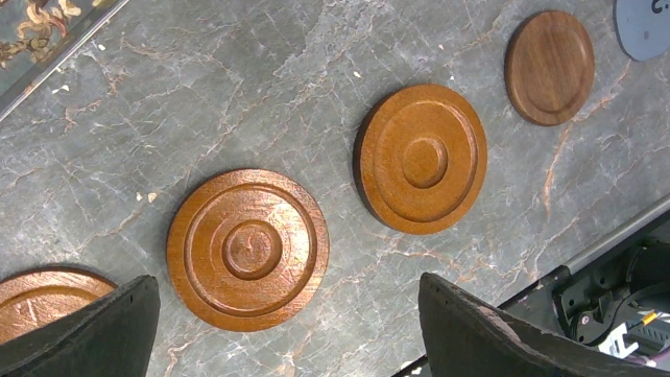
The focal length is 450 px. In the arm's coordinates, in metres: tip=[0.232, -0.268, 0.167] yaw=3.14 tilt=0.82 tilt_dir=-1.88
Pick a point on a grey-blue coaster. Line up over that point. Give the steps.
Grey-blue coaster: at (648, 9)
Going straight down, the gripper lands at: (217, 231)
Offset right in the picture: about 0.381 m
Offset up in the picture: about 0.177 m
Picture right, in the arm's axes = (cos(yaw), sin(yaw)) = (cos(3.14), sin(3.14)) = (-1.000, 0.002)
Picture up, in the arm's axes = (-sin(yaw), cos(yaw)) = (-0.002, -1.000)
Move = offset right * picture right + offset up * picture up = 0.381 * (-1.000, 0.002) + 0.177 * (-0.002, -1.000) = (-0.381, -0.176) m
New position = tip + move = (0.232, -0.268) + (-0.381, -0.176) = (-0.149, -0.444) m
Length of the move = sqrt((-0.381)^2 + (-0.176)^2) = 0.420 m
Already lined up (within 0.02 m)? 0.420 >= 0.02, so no
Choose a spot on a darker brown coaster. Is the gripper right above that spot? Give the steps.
Darker brown coaster: at (249, 230)
Going straight down, the gripper lands at: (217, 231)
Offset right in the picture: about 0.023 m
Offset up in the picture: about -0.001 m
Picture right, in the arm's axes = (cos(yaw), sin(yaw)) = (cos(3.14), sin(3.14)) = (-1.000, 0.002)
Picture up, in the arm's axes = (-sin(yaw), cos(yaw)) = (-0.002, -1.000)
Move = offset right * picture right + offset up * picture up = 0.023 * (-1.000, 0.002) + (-0.001) * (-0.002, -1.000) = (-0.023, 0.001) m
New position = tip + move = (0.232, -0.268) + (-0.023, 0.001) = (0.209, -0.267) m
Length of the move = sqrt((-0.023)^2 + 0.001^2) = 0.023 m
Lined up (within 0.02 m)? 0.023 >= 0.02, so no
